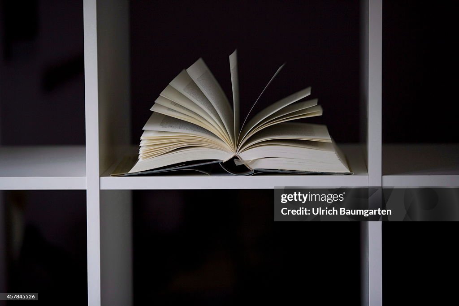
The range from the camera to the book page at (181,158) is 85.4 centimeters.
